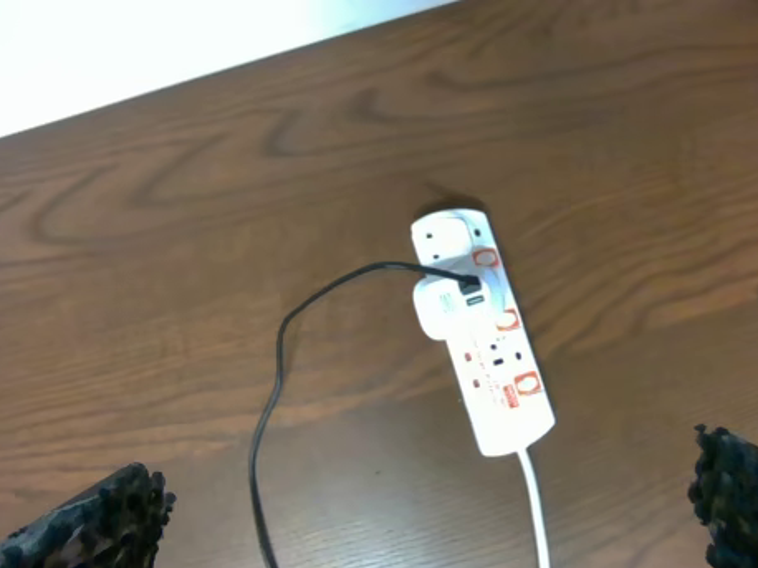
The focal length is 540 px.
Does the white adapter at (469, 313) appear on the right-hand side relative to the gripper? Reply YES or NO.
YES.
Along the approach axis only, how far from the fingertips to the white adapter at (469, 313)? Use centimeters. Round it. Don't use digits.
Thirty centimetres.
